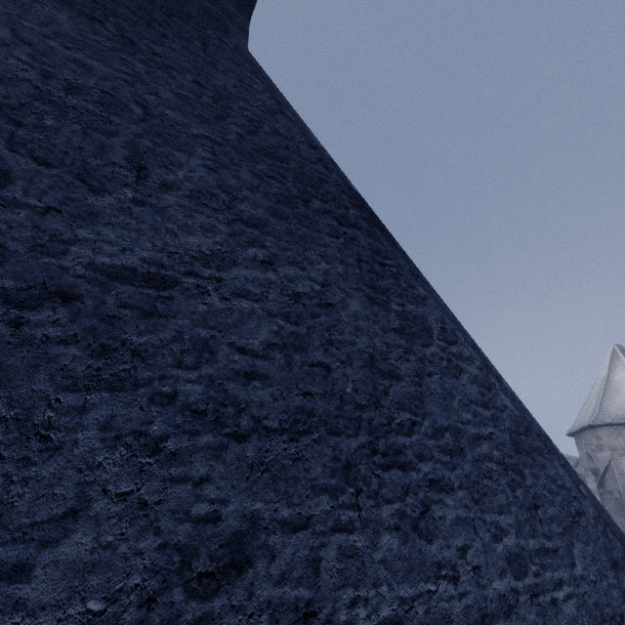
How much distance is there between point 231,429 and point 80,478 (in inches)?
28.3

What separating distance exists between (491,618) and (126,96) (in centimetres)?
463

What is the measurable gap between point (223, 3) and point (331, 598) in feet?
18.7

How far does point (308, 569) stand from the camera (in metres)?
1.73

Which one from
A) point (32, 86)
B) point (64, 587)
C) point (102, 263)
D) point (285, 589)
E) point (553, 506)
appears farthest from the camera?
point (553, 506)

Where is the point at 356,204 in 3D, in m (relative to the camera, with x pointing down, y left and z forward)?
(-1.14, -0.47, 3.29)

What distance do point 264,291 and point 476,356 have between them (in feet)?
7.57

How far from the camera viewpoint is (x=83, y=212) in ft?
6.34

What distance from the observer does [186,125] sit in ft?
8.57

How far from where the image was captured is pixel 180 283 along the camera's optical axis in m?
2.04

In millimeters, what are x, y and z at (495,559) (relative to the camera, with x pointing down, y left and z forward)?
(1843, -1369, 2336)

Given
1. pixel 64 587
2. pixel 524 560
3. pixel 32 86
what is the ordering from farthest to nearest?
1. pixel 524 560
2. pixel 32 86
3. pixel 64 587

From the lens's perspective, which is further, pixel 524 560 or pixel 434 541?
pixel 524 560

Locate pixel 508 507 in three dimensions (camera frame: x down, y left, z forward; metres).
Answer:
(1.62, -1.63, 2.60)

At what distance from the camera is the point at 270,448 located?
189cm

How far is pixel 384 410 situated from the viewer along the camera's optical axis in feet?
7.87

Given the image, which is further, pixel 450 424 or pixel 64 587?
pixel 450 424

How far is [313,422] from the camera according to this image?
2090 millimetres

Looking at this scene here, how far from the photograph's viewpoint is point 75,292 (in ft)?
5.70

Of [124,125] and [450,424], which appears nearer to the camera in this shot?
[124,125]

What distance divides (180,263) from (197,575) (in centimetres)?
173

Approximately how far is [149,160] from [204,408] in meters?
1.84

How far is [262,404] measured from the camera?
1.97m
